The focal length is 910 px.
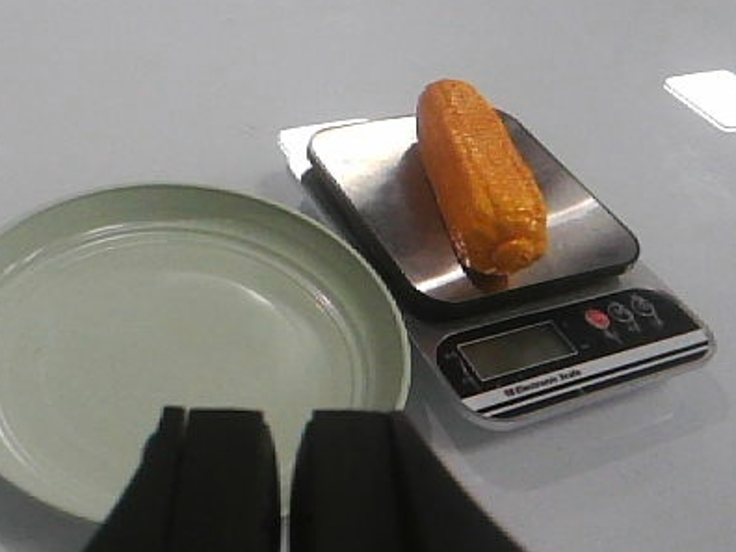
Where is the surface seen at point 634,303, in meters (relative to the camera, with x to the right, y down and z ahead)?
(0.131, 0.014, 0.465)

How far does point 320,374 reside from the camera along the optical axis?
0.409 meters

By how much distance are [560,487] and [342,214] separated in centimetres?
16.5

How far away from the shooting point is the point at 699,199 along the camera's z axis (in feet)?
1.943

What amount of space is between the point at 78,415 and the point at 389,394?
0.424ft

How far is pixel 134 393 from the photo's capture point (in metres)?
0.381

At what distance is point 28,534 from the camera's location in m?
0.333

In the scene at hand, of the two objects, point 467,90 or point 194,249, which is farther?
point 467,90

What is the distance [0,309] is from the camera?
1.280 feet

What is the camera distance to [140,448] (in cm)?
36.2

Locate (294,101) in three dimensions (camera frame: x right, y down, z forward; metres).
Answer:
(-0.048, -0.114, 0.589)

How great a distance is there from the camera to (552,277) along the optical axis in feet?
1.461

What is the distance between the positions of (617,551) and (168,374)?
20.0 cm

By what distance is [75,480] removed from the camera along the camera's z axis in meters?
0.343

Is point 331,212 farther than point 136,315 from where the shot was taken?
Yes

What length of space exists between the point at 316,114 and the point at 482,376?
243 millimetres

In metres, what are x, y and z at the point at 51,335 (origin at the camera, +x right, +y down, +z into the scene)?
(-0.140, 0.026, 0.393)

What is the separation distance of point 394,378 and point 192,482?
11.76 inches

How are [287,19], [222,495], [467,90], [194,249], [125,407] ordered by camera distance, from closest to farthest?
[222,495]
[125,407]
[194,249]
[467,90]
[287,19]

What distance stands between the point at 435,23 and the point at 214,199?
32.0 centimetres

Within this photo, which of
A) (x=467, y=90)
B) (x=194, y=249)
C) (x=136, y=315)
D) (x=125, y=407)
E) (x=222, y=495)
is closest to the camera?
(x=222, y=495)

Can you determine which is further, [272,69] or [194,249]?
[272,69]

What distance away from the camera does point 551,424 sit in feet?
1.403
